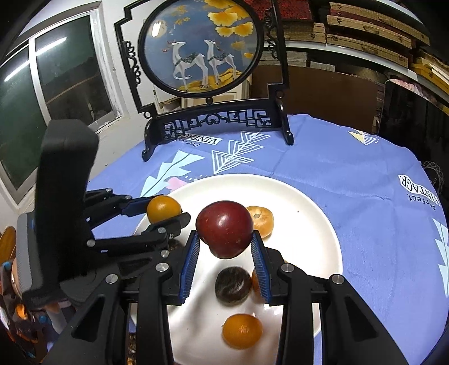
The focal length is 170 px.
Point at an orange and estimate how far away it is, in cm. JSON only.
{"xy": [242, 331], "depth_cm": 10.9}
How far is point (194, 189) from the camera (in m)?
0.26
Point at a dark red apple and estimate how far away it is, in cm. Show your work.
Location: (225, 227)
Edge pixels: (209, 204), (243, 250)
Size in the image = √((243 − 209)² + (250 − 204)²) = 57 px
Actual size ≈ 3.6 cm
Depth = focal length × actual size ÷ size in the image = 170 × 3.6 ÷ 57 = 10.7 cm
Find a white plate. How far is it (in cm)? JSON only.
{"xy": [304, 236], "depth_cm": 19.3}
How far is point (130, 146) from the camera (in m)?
1.20
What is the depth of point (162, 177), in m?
0.35
